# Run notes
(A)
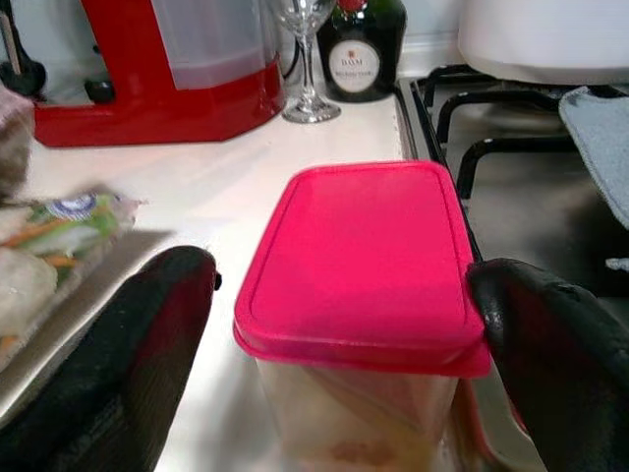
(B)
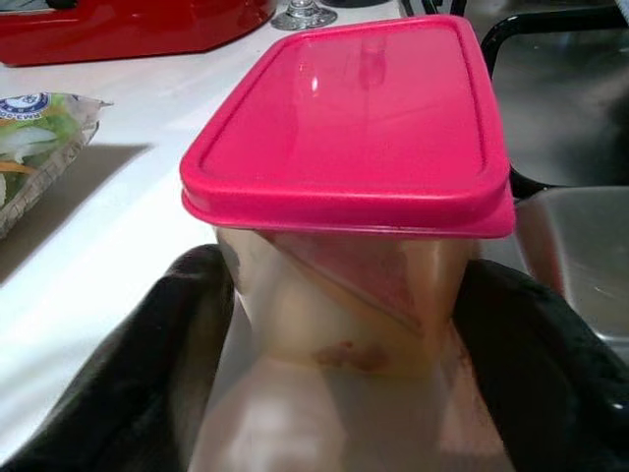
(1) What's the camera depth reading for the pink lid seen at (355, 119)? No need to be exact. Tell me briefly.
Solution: Maybe 9 cm.
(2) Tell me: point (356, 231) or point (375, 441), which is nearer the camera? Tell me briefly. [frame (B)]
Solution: Should be point (356, 231).
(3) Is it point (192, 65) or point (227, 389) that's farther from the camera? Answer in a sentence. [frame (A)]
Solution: Point (192, 65) is further away.
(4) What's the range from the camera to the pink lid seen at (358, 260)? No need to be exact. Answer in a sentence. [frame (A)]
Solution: It's roughly 12 cm from the lens.
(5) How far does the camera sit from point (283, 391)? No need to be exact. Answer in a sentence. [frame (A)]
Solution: The depth is 11 cm.
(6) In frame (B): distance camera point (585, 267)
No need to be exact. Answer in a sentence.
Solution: It's about 11 cm away.
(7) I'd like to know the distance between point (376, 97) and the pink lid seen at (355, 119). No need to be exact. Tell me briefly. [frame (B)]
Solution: Approximately 1 cm.
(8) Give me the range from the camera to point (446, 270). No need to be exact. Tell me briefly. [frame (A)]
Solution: Estimated at 11 cm.
